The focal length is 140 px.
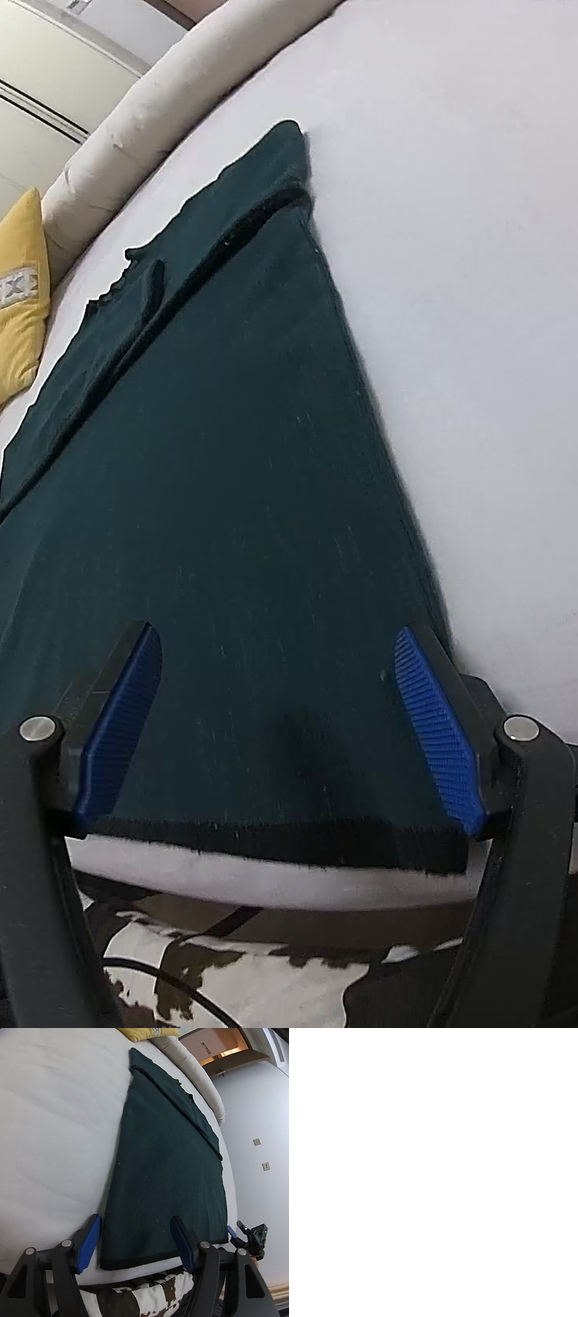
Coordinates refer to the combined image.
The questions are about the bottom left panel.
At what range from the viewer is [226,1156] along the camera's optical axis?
707 mm

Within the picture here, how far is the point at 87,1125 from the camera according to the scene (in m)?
0.121

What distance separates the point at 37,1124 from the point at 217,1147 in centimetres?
59.7

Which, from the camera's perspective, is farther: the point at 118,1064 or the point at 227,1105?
the point at 227,1105

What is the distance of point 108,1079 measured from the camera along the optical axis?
16.3 centimetres

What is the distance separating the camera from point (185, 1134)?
0.285m

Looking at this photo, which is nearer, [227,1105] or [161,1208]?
[161,1208]

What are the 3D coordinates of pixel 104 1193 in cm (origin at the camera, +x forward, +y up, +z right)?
(11.6, -1.8, -3.5)

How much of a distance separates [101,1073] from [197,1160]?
0.255 metres

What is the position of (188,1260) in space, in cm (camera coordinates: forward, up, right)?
(6.5, -5.1, 2.7)

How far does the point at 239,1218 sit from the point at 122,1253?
1.468 meters

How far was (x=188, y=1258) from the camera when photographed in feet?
0.220

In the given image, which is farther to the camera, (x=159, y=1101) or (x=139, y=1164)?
(x=159, y=1101)

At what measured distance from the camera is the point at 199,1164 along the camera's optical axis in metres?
0.290

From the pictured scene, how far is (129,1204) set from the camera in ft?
0.422

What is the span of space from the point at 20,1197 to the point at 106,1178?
78 millimetres

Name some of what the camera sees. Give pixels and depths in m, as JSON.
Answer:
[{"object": "white bed", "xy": [35, 1139], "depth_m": 0.081}, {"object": "long cream bolster", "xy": [197, 1072], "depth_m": 0.666}, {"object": "brown-and-white patterned fabric", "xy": [157, 1294], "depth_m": 0.201}]

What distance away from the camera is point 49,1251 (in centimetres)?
5.8
